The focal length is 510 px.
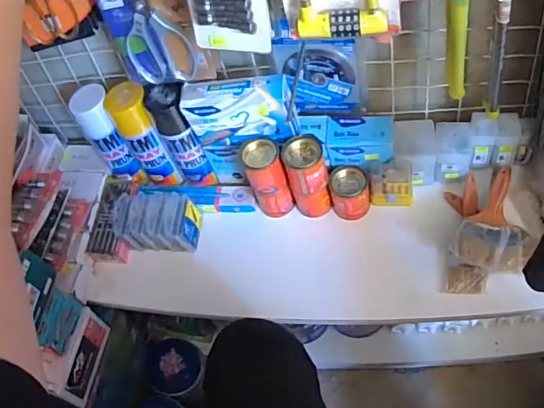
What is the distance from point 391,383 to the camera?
98.1cm

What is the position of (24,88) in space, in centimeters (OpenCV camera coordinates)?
(-46.0, -18.9, 84.1)

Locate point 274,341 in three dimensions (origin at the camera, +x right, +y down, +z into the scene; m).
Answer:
(0.000, 0.155, 0.559)

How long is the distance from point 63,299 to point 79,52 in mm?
384

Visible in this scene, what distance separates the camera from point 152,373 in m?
0.925

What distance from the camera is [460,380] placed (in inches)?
37.02

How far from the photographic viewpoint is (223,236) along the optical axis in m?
0.785

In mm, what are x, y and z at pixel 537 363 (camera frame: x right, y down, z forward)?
(521, 352, 907)

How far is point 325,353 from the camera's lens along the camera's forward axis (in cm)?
99.3

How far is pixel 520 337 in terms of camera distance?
0.884 metres

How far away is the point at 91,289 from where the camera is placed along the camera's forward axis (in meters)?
0.770

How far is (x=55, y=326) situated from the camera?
2.213 feet

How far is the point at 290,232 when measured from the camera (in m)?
0.764
